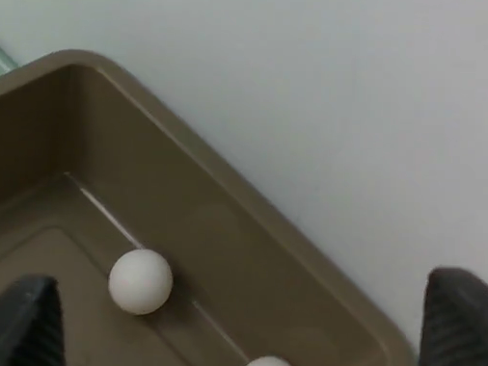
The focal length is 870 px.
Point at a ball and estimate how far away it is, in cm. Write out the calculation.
Position in the image: (140, 278)
Edge pixels: (140, 248), (140, 314)
Apparent size = 314 − 248 = 66 px
Actual size ≈ 4.3 cm
Depth = focal length × actual size ÷ apparent size = 870 × 4.3 ÷ 66 = 56.7 cm
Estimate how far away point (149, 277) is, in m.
0.583
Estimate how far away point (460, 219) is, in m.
0.520
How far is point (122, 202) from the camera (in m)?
0.654
